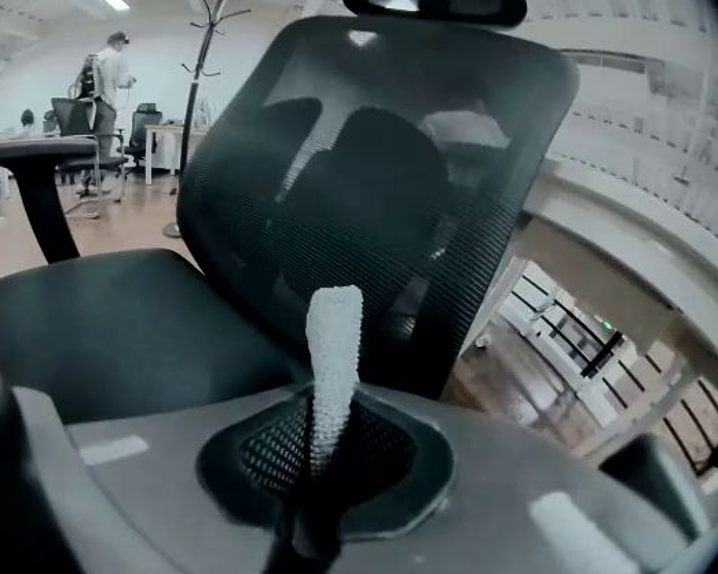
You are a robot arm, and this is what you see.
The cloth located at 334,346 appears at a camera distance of nine centimetres.
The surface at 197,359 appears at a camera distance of eighteen centimetres.
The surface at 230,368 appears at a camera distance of nineteen centimetres.
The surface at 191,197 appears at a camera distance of twenty-five centimetres.
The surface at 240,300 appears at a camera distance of twenty-seven centimetres.
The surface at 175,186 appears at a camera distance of one hundred eighty-four centimetres.
